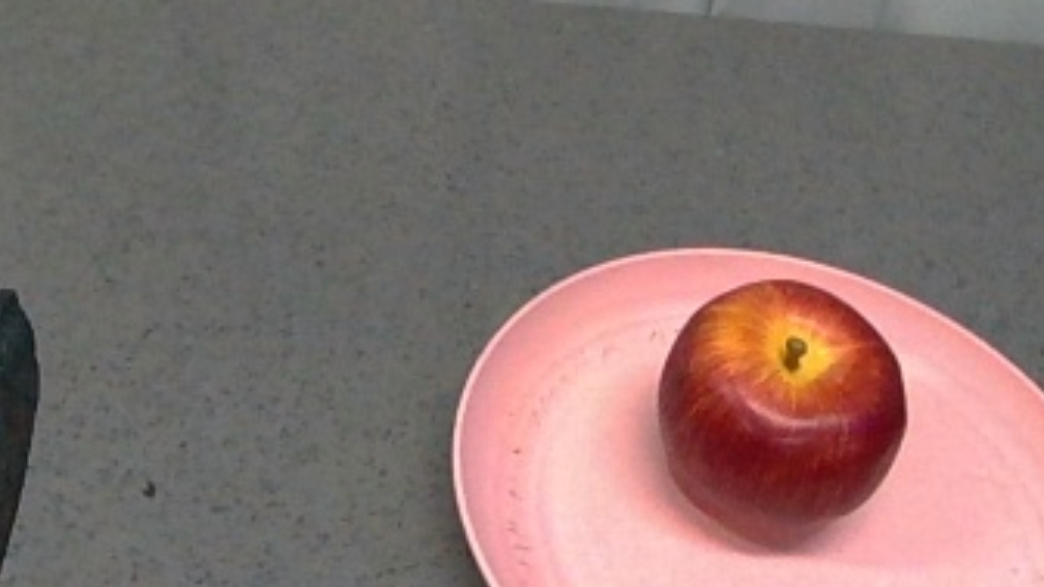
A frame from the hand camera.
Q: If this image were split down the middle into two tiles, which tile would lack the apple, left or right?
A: Left.
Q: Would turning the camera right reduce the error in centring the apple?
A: Yes.
